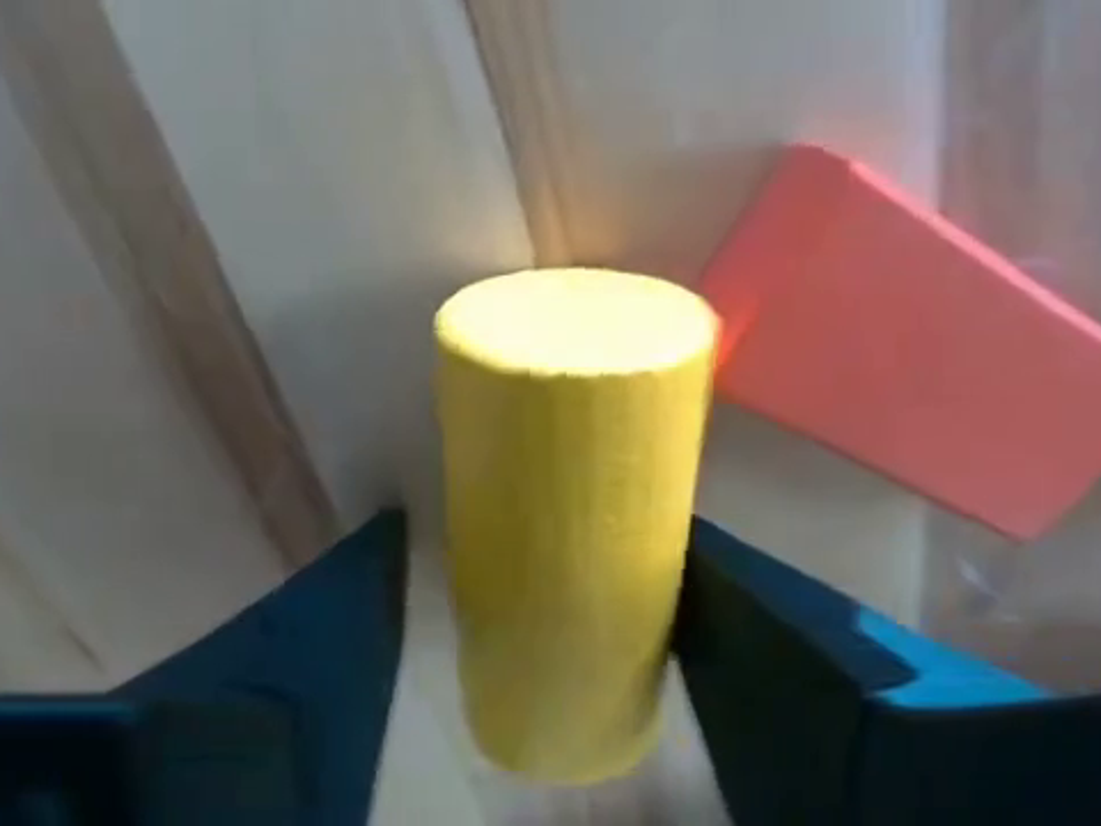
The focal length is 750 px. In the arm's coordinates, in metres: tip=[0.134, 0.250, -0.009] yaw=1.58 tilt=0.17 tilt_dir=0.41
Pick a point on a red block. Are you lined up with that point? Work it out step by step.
Red block: pixel (927, 345)
Going straight down, the gripper lands at: (542, 541)
Error right in the image ≈ 0.044 m
Error up in the image ≈ 0.035 m
Image right, in the arm's axes = (cos(yaw), sin(yaw)) = (cos(1.58), sin(1.58)) = (-0.009, 1.000)
Image up, in the arm's axes = (-sin(yaw), cos(yaw)) = (-1.000, -0.009)
Move = error right · image right + error up · image up = 0.044 · (-0.009, 1.000) + 0.035 · (-1.000, -0.009) = (-0.035, 0.044) m
Target = tip + move = (0.134, 0.250) + (-0.035, 0.044) = (0.099, 0.294) m
Distance to move = √((-0.035)² + 0.044²) = 0.056 m
Lined up (within 0.02 m)? 0.056 ≥ 0.02, so no
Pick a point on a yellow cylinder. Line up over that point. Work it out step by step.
Yellow cylinder: pixel (572, 460)
Going straight down, the gripper lands at: (542, 541)
Error right in the image ≈ -0.002 m
Error up in the image ≈ 0.031 m
Image right, in the arm's axes = (cos(yaw), sin(yaw)) = (cos(1.58), sin(1.58)) = (-0.009, 1.000)
Image up, in the arm's axes = (-sin(yaw), cos(yaw)) = (-1.000, -0.009)
Move = error right · image right + error up · image up = -0.002 · (-0.009, 1.000) + 0.031 · (-1.000, -0.009) = (-0.031, -0.002) m
Target = tip + move = (0.134, 0.250) + (-0.031, -0.002) = (0.103, 0.248) m
Distance to move = √((-0.031)² + (-0.002)²) = 0.031 m
Lined up already (within 0.02 m)? 0.031 ≥ 0.02, so no
